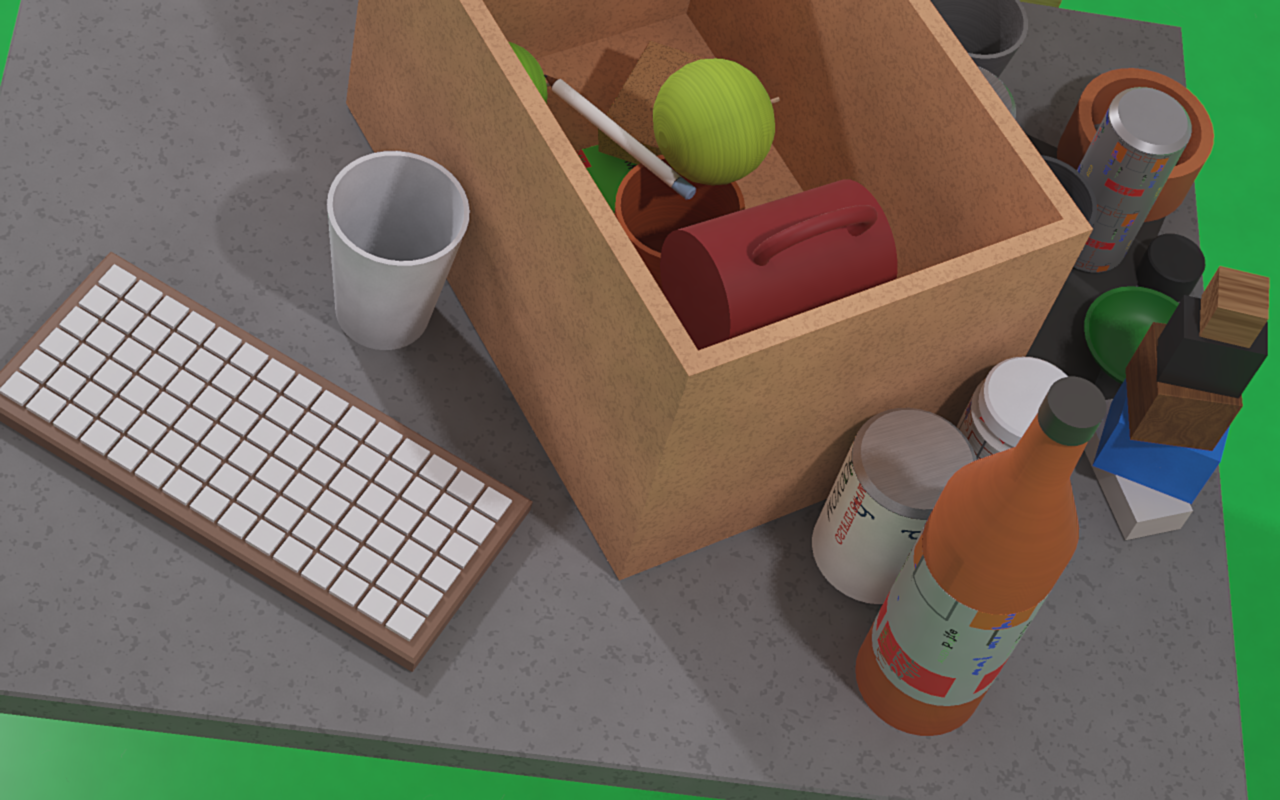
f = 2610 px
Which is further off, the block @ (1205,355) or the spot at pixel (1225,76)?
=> the spot at pixel (1225,76)
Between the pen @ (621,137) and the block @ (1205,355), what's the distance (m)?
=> 0.36 m
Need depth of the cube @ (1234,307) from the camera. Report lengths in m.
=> 1.46 m
